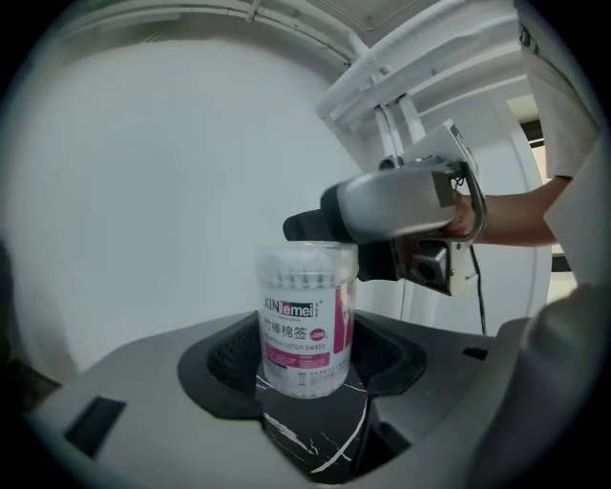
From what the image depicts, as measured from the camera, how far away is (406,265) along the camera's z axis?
0.130 metres

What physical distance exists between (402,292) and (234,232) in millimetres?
982

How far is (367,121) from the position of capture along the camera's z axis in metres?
1.012

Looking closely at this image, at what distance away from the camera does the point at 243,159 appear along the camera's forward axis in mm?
643

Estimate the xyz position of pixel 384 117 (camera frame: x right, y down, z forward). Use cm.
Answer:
(58.2, -92.4, 79.2)

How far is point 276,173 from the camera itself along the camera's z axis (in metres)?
0.736

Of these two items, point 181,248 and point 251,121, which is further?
point 251,121

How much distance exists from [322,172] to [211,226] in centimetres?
74.0

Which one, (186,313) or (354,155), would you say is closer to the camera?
(186,313)

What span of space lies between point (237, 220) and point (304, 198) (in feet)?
1.300

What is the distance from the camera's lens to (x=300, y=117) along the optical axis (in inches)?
32.77

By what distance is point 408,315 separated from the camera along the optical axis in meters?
0.695

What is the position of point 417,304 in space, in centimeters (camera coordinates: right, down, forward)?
(62.8, 34.6, 65.4)

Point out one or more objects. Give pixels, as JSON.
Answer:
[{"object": "container", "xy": [306, 321]}]

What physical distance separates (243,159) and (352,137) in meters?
1.044

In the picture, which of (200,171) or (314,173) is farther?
(314,173)

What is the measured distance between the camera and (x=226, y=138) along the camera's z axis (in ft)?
1.943

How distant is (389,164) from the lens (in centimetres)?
12.9
